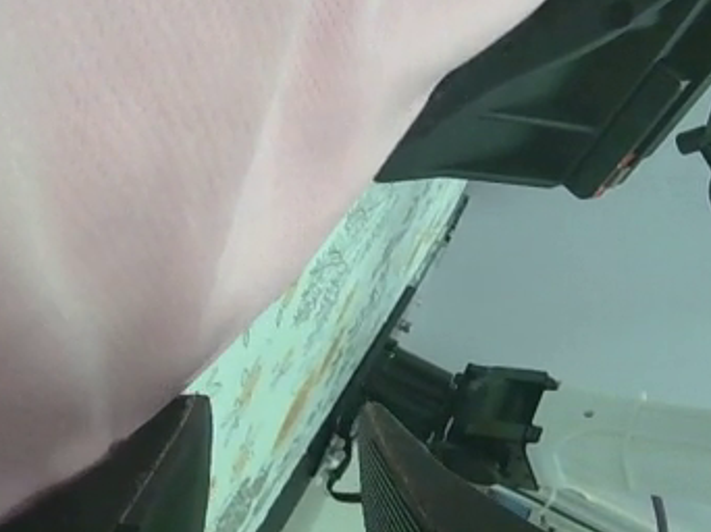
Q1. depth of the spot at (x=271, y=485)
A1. about 401 millimeters

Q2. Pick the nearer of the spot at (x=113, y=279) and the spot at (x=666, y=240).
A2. the spot at (x=113, y=279)

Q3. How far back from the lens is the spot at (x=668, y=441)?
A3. about 539 millimeters

